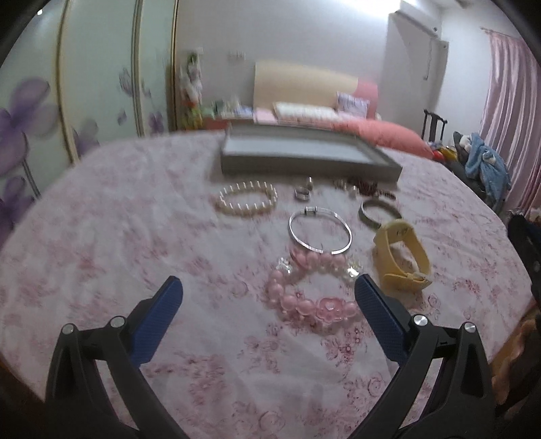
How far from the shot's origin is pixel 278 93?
1.933 m

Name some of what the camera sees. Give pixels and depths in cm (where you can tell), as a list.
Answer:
- pink bead bracelet [304,290]
- thin silver bangle [320,231]
- grey metal cuff [379,211]: 26.9 cm
- yellow watch [401,257]: 20.2 cm
- pearl bracelet [247,199]

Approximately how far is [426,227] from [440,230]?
0.106 ft

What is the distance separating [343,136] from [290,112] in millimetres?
1512

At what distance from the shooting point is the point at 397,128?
1.258 m

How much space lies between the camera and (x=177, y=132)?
205.5 cm

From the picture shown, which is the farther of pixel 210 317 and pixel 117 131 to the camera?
pixel 117 131

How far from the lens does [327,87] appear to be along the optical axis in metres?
1.918

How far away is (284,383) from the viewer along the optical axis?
0.105 m

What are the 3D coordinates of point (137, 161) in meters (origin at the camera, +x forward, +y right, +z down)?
(0.337, -0.260, -0.115)

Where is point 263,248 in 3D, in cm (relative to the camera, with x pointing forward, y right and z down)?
(19.9, -0.7, 2.7)

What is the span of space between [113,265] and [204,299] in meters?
0.103

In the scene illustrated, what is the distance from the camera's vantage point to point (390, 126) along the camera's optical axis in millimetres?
1275

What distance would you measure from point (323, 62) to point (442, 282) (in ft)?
8.130

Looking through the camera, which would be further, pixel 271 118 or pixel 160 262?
pixel 271 118

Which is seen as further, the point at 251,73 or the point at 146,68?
the point at 251,73

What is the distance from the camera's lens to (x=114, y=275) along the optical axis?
0.490ft

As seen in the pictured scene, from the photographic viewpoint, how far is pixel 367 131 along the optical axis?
1.169 metres
